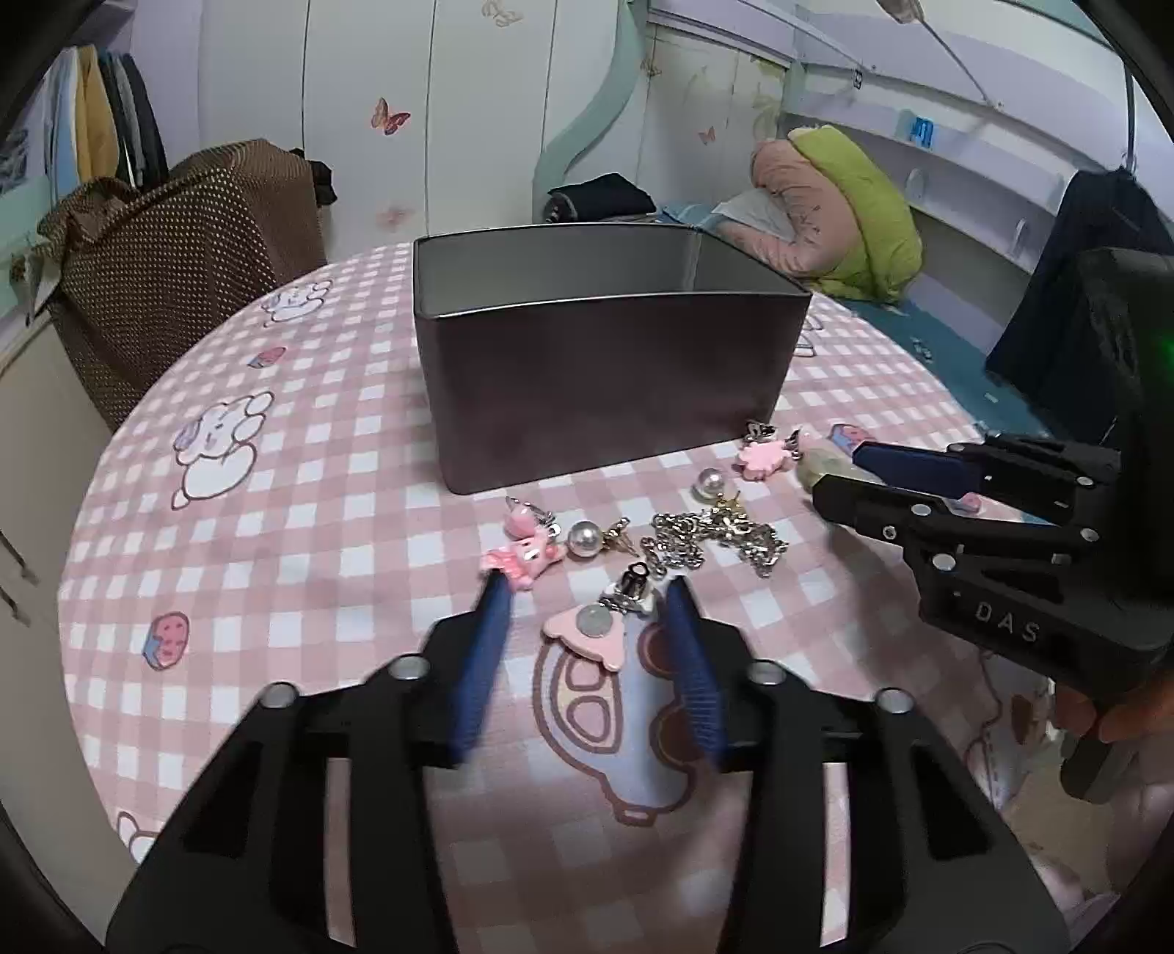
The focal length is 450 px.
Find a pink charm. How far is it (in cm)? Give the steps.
Position in the image: (588, 630)
Edges: (558, 614), (623, 646)
Size in pixels = √((623 - 558)² + (646 - 614)²) = 72 px
True size ≈ 2.0 cm
Distance = focal length × true size / size in pixels = 450 × 2.0 / 72 = 12.5 cm
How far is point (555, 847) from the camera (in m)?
0.078
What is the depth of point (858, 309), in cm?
114.2
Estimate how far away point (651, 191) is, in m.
1.503
